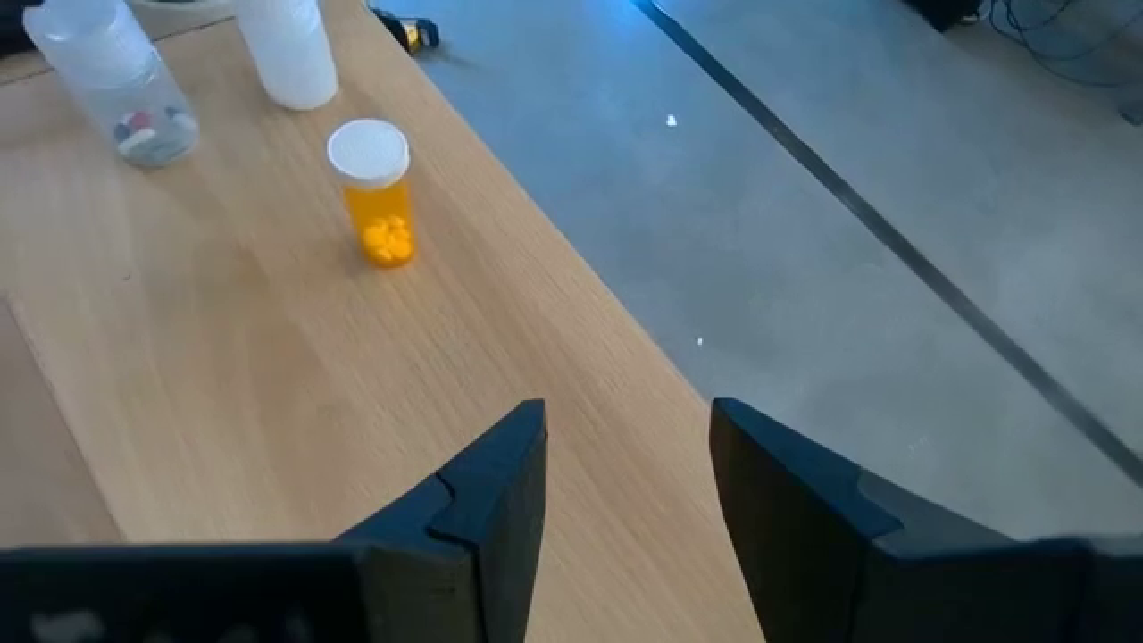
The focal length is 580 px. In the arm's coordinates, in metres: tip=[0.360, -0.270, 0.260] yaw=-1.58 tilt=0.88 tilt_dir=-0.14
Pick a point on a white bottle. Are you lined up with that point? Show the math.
White bottle: at (299, 52)
Going straight down, the gripper lands at: (564, 527)
Gap right in the image ≈ -0.125 m
Gap up in the image ≈ 0.187 m
Image right, in the arm's axes = (cos(yaw), sin(yaw)) = (cos(-1.58), sin(-1.58)) = (-0.009, -1.000)
Image up, in the arm's axes = (-sin(yaw), cos(yaw)) = (1.000, -0.009)
Move = gap right × image right + gap up × image up = -0.125 × (-0.009, -1.000) + 0.187 × (1.000, -0.009) = (0.188, 0.123) m
Target = tip + move = (0.360, -0.270) + (0.188, 0.123) = (0.548, -0.147) m
Distance to move = √(0.188² + 0.123²) = 0.225 m
Lined up (within 0.02 m)? 0.225 ≥ 0.02, so no
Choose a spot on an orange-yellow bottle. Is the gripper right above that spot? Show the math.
Orange-yellow bottle: at (367, 149)
Going straight down, the gripper lands at: (564, 527)
Gap right in the image ≈ -0.078 m
Gap up in the image ≈ 0.109 m
Image right, in the arm's axes = (cos(yaw), sin(yaw)) = (cos(-1.58), sin(-1.58)) = (-0.009, -1.000)
Image up, in the arm's axes = (-sin(yaw), cos(yaw)) = (1.000, -0.009)
Move = gap right × image right + gap up × image up = -0.078 × (-0.009, -1.000) + 0.109 × (1.000, -0.009) = (0.110, 0.077) m
Target = tip + move = (0.360, -0.270) + (0.110, 0.077) = (0.470, -0.193) m
Distance to move = √(0.110² + 0.077²) = 0.134 m
Lined up (within 0.02 m)? 0.134 ≥ 0.02, so no
